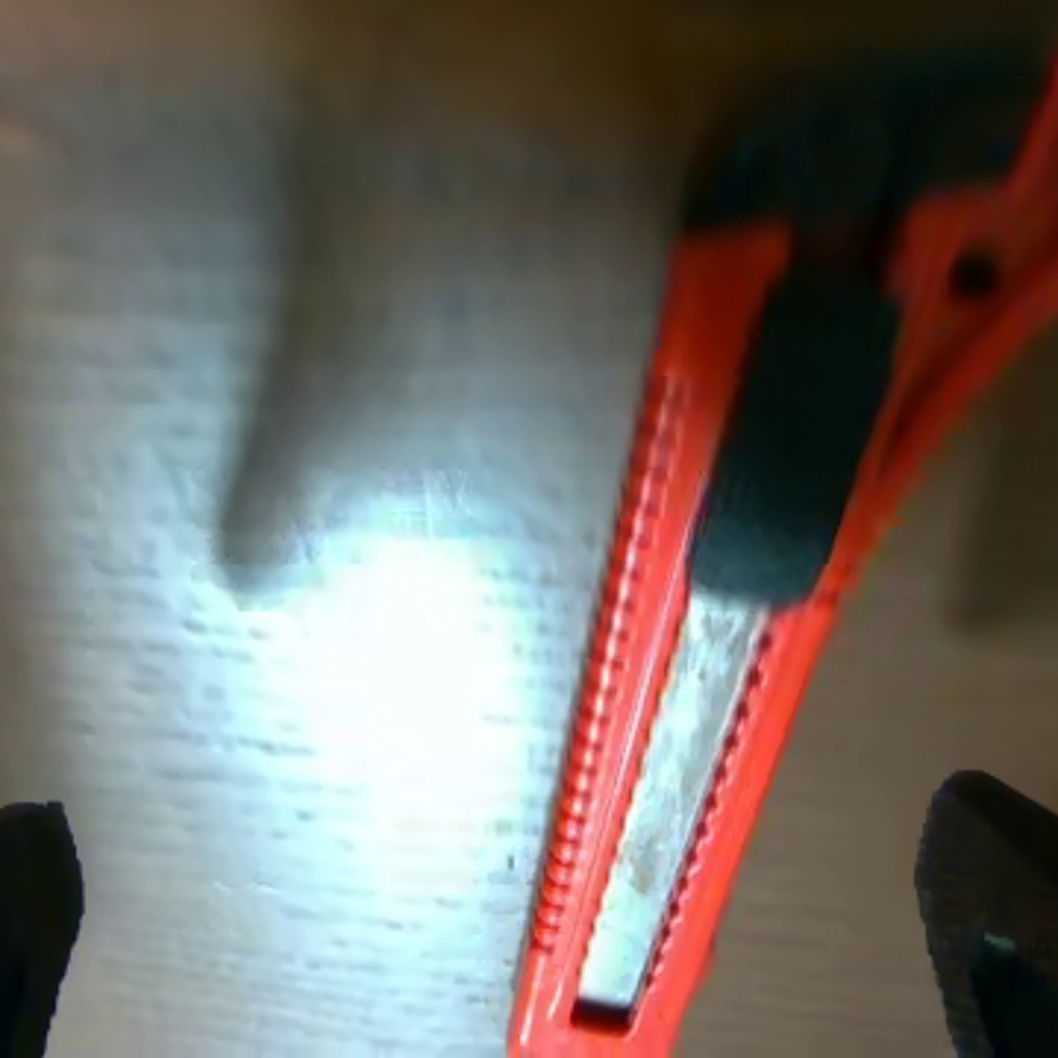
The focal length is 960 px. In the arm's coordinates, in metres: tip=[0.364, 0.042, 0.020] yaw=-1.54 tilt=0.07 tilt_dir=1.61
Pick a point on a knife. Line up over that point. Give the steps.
Knife: at (768, 592)
Going straight down, the gripper lands at: (483, 690)
Offset right in the picture ~ 0.031 m
Offset up in the picture ~ 0.023 m
Picture right, in the arm's axes = (cos(yaw), sin(yaw)) = (cos(-1.54), sin(-1.54)) = (0.031, -1.000)
Picture up, in the arm's axes = (-sin(yaw), cos(yaw)) = (1.000, 0.031)
Move = offset right * picture right + offset up * picture up = 0.031 * (0.031, -1.000) + 0.023 * (1.000, 0.031) = (0.024, -0.030) m
Target = tip + move = (0.364, 0.042) + (0.024, -0.030) = (0.388, 0.012) m
Distance to move = sqrt(0.024**2 + (-0.030)**2) = 0.038 m
Lined up already (within 0.02 m)? 0.038 >= 0.02, so no
